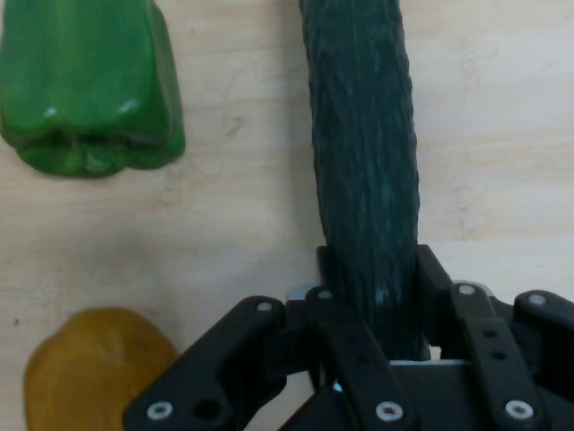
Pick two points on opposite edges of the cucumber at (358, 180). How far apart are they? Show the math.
Real size ≈ 3.5 cm
Edge pixels: (316, 184), (418, 175)
Size in the image = √((418 - 316)² + (184 - 175)²) = 102 px
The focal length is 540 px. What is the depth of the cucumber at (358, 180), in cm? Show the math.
Distance = focal length × real size / size in the image = 540 × 3.5 / 102 = 18.5 cm
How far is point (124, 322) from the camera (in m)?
0.19
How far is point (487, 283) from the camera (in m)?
0.22
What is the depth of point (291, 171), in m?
0.24
